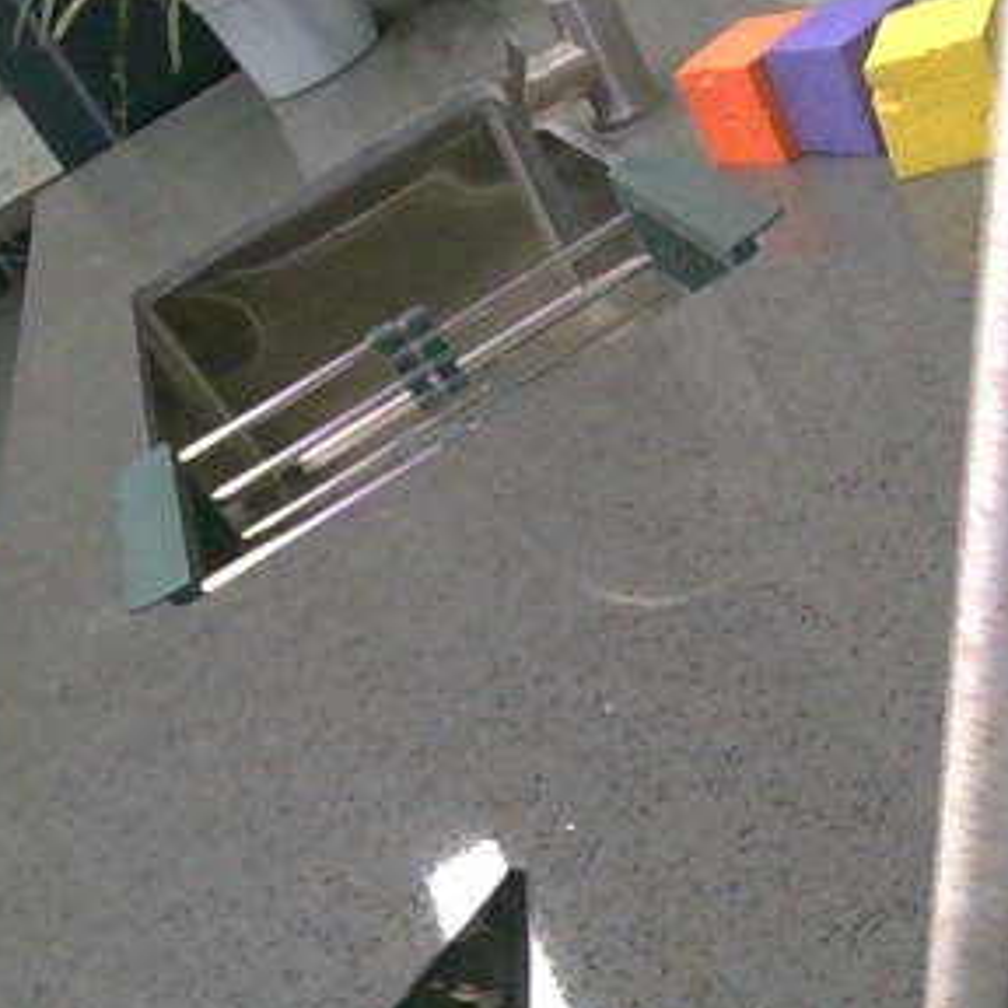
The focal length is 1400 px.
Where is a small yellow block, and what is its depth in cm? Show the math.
Pixel: (925, 68)
Endpoints: (924, 174), (934, 3)
Size in the image = √((934 - 924)² + (174 - 3)²) = 171 px
Actual size ≈ 7.9 cm
Depth = focal length · actual size / size in the image = 1400 · 7.9 / 171 = 64.7 cm
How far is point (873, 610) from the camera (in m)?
0.449
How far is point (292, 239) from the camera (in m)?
1.158
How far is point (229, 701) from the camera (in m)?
0.592
